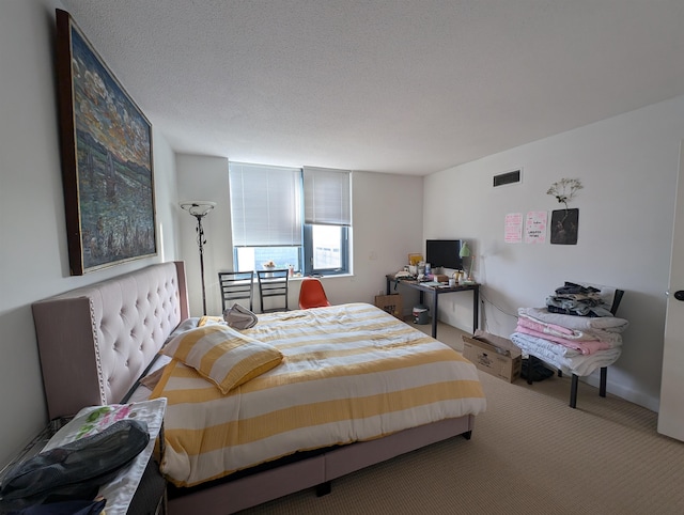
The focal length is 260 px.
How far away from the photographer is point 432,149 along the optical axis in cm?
310

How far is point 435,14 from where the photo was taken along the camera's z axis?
1232mm

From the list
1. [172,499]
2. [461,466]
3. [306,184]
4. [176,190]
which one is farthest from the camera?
[306,184]

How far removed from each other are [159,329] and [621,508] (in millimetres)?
3018

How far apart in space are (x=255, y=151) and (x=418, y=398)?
3.02 meters

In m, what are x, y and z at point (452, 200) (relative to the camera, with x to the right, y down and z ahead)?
(1.69, -0.87, 4.02)

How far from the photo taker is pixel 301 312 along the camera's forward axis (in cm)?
278

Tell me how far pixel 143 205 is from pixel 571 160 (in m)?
3.81

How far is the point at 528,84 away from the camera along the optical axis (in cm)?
180

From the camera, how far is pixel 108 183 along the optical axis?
141 cm

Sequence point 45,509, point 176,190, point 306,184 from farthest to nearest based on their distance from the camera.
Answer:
point 306,184 → point 176,190 → point 45,509

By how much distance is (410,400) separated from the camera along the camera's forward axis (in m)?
1.59

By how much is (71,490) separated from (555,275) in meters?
3.60

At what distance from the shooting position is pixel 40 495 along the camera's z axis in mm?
609

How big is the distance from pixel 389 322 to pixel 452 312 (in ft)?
7.16

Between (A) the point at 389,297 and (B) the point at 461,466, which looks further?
(A) the point at 389,297

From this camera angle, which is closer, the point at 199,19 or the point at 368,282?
the point at 199,19

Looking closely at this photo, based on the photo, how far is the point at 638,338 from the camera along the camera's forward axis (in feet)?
7.29

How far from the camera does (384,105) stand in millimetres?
2057

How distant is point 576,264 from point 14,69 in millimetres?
3868

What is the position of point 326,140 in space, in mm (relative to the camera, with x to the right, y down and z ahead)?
(-166, -1253, 2824)

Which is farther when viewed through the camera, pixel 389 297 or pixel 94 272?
pixel 389 297

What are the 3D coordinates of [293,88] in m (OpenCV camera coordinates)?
(-0.34, -1.17, 1.82)
